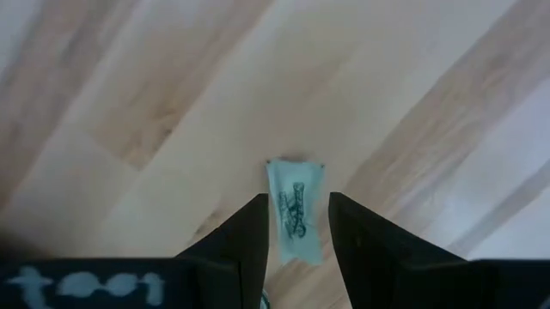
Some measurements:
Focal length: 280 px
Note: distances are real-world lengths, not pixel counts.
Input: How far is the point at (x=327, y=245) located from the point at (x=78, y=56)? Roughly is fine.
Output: 16 cm
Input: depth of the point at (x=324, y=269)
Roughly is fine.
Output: 18 cm
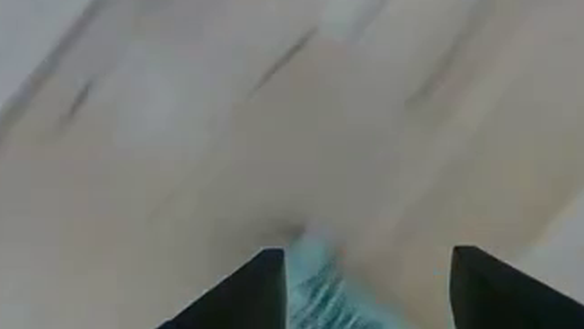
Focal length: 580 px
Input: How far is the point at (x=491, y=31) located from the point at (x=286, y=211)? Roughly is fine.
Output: 7 cm
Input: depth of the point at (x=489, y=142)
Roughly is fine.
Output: 15 cm
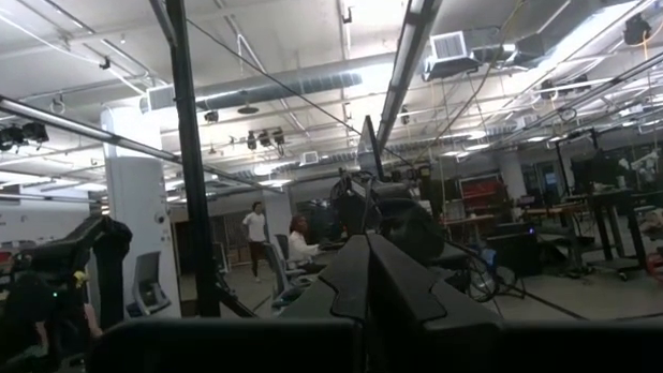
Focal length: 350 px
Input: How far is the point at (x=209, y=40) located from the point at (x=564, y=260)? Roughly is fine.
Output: 434 cm
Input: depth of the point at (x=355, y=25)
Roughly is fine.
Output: 314 cm
